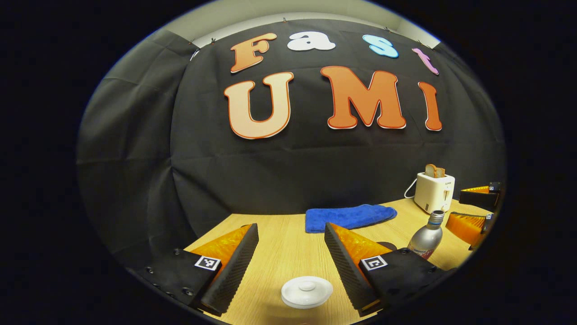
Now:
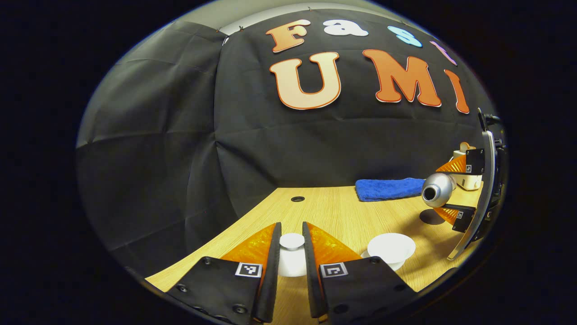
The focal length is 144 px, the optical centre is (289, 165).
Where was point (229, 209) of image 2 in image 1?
[188, 231]
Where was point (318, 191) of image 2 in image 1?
[270, 219]
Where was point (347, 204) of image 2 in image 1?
[292, 235]
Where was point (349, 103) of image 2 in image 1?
[298, 131]
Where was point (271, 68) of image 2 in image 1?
[225, 92]
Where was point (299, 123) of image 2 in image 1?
[247, 153]
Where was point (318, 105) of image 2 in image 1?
[266, 135]
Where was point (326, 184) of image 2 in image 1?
[275, 212]
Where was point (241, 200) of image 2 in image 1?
[198, 224]
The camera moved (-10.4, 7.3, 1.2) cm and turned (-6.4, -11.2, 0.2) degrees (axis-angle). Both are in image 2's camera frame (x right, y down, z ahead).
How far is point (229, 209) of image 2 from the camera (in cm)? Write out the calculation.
Match in image 1: (188, 231)
Lens distortion: too large to triangulate
Depth ≈ 68.5 cm
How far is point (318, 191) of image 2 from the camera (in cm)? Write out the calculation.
Match in image 1: (270, 219)
Lens distortion: too large to triangulate
Depth ≈ 62.8 cm
